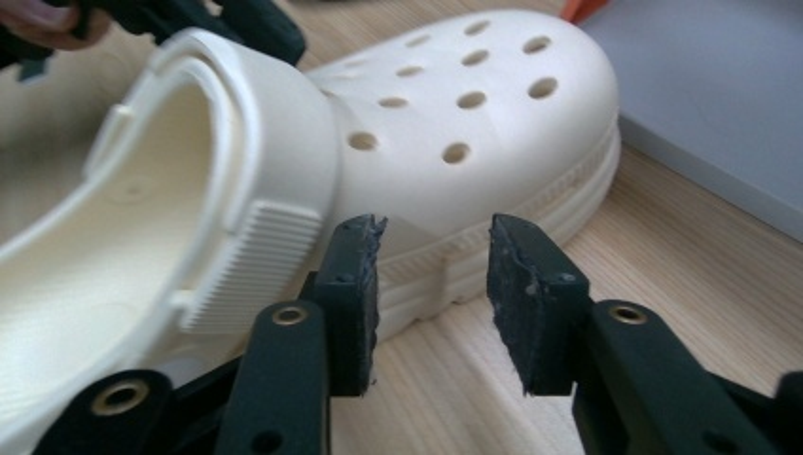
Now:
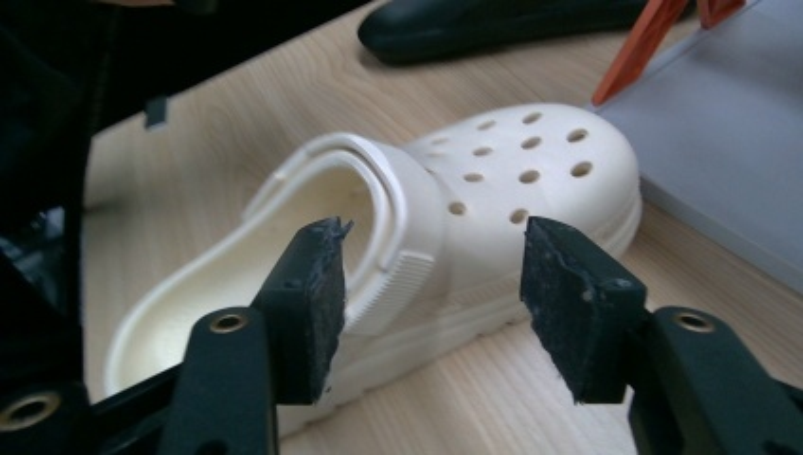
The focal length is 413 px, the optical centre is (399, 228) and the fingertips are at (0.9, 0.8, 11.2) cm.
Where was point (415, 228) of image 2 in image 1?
[279, 165]
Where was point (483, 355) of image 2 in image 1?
[423, 345]
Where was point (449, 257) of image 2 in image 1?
[349, 211]
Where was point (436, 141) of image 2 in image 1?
[351, 63]
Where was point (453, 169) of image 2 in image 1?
[366, 93]
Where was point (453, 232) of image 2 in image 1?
[354, 174]
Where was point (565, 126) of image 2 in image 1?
[521, 34]
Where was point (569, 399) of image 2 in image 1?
[520, 391]
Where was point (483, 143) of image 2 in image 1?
[412, 61]
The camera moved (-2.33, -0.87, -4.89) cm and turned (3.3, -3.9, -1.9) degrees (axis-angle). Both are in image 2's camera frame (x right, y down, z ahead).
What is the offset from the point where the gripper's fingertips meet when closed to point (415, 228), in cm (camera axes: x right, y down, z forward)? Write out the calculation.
Match in image 1: (279, 165)
Lens distortion: small
With the camera's turn undone = (279, 165) rotated by (-3.3, 3.9, 1.9) degrees = (311, 187)
Disparity in x = 311 − 415 = -104 px
Pixels from centre = 311 − 399 = -88 px
Depth = (focal length × move right − pixels from centre × move ahead) ÷ disparity = (413 × (-2.33) − (-88) × (-4.89)) ÷ (-104) = (-962.29 − 430.32) ÷ (-104) = -1392.61 ÷ (-104) = 13.4 cm
Right of the camera = (x − centre x) × depth ÷ focal length = (415 − 399) × 13.4 ÷ 413 = 0.5 cm
Down from the camera = (y − centre y) × depth ÷ focal length = (228 − 228) × 13.4 ÷ 413 = 0.0 cm
From the fingertips = (right, down, depth) − fingertips = (0.5, 0.0, 13.4) − (0.9, 0.8, 11.2) = (-0.4, -0.8, 2.2) cm
Between the fingers? no
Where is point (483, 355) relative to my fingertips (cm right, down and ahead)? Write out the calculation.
Match in image 1: (423, 345)
Lens distortion: small
With the camera's turn undone = (423, 345) rotated by (-3.3, 3.9, 1.9) degrees = (448, 373)
Disparity in x = 448 − 483 = -35 px
Pixels from centre = 448 − 399 = 49 px
Depth = (focal length × move right − pixels from centre × move ahead) ÷ disparity = (413 × (-2.33) − 49 × (-4.89)) ÷ (-35) = (-962.29 − (-239.61)) ÷ (-35) = -722.68 ÷ (-35) = 20.6 cm
Right of the camera = (x − centre x) × depth ÷ focal length = (483 − 399) × 20.6 ÷ 413 = 4.2 cm
Down from the camera = (y − centre y) × depth ÷ focal length = (355 − 228) × 20.6 ÷ 413 = 6.3 cm
From the fingertips = (right, down, depth) − fingertips = (4.2, 6.3, 20.6) − (0.9, 0.8, 11.2) = (3.3, 5.5, 9.4) cm
Between the fingers? no
